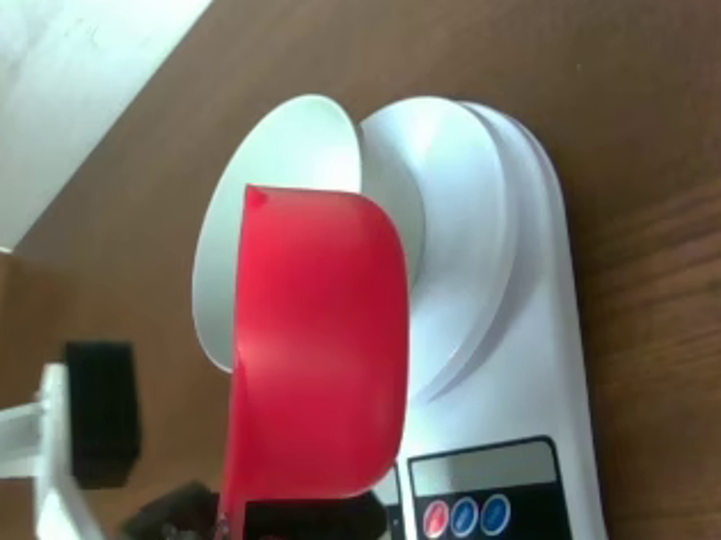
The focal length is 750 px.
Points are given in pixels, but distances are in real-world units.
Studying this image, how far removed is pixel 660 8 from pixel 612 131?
4.8cm

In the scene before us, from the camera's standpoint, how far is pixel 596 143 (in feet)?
1.00

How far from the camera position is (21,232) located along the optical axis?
38.92 inches

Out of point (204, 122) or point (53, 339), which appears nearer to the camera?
point (204, 122)

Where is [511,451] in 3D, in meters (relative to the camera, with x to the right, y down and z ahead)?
(0.051, 0.064, 0.268)

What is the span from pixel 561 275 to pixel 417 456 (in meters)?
0.09

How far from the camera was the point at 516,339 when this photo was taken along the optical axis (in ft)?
0.91

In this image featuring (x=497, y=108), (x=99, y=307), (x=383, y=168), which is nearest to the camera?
(x=383, y=168)

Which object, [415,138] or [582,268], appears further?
[415,138]

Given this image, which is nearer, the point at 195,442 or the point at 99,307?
the point at 195,442

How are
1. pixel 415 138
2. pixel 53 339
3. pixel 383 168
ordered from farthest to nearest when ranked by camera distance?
pixel 53 339
pixel 415 138
pixel 383 168

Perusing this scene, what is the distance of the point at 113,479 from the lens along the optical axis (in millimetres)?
232

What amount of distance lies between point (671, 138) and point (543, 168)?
1.70 inches

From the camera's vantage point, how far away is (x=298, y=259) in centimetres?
11.4

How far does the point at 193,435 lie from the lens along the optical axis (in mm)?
482

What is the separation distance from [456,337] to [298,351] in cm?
17.9

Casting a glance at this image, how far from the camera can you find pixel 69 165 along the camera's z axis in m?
0.86

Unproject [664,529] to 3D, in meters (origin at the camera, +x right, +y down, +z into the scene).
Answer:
(0.093, 0.081, 0.245)

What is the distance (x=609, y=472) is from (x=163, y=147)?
513 mm

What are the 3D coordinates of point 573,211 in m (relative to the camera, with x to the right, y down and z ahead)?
(0.080, -0.022, 0.305)

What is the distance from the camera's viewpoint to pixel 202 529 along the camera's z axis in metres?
0.19

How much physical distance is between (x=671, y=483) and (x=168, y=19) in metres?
0.59

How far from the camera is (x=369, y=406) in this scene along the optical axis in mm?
109
